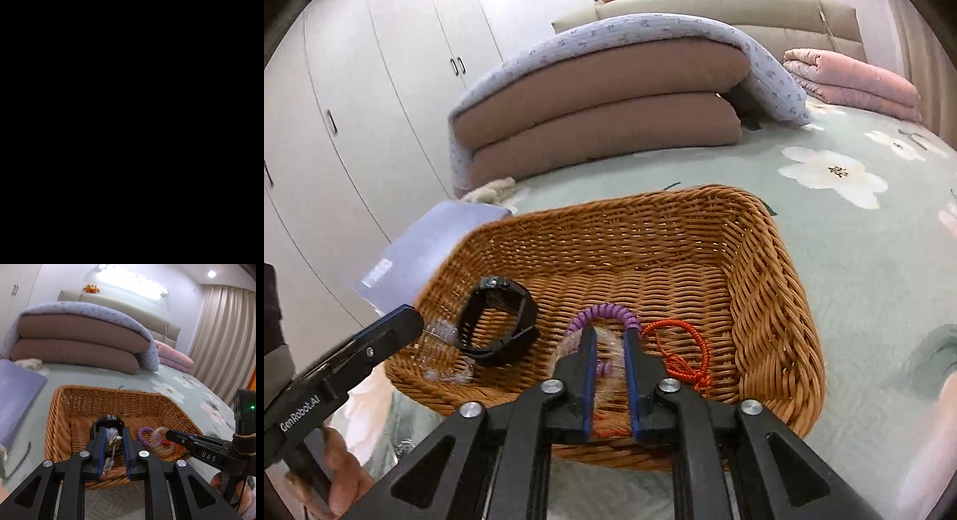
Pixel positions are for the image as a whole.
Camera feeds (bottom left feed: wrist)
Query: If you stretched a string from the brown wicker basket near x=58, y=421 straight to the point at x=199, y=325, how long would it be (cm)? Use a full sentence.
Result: The vector from the brown wicker basket near x=58, y=421 to the point at x=199, y=325 has a length of 265.7 centimetres.
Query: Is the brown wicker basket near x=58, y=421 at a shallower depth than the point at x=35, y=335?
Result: Yes
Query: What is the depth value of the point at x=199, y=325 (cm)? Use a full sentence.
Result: Measured from the camera, the point at x=199, y=325 is 182.7 centimetres away.
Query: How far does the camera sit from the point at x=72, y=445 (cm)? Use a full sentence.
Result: Relative to the camera, the point at x=72, y=445 sits at a depth of 16.9 centimetres.
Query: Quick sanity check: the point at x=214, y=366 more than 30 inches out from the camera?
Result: Yes
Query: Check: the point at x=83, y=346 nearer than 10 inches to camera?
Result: No
